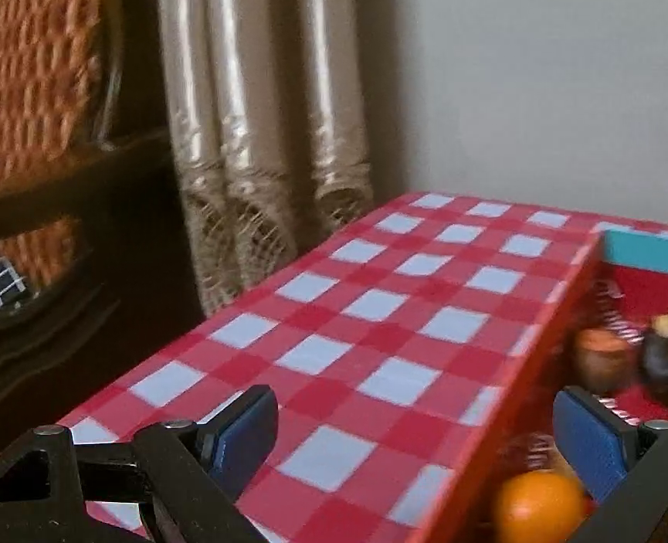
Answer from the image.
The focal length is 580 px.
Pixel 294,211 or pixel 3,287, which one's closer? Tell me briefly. Of pixel 3,287 and pixel 294,211, the camera is closer to pixel 294,211.
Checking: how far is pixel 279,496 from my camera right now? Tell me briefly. From the viewpoint of this photo, pixel 279,496 is 9.0 in away.
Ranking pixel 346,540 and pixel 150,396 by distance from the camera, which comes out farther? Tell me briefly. Between pixel 150,396 and pixel 346,540, the one that lies farther from the camera is pixel 150,396.
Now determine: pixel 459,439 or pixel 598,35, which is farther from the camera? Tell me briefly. Comparing pixel 459,439 with pixel 598,35, the object at greater depth is pixel 598,35.
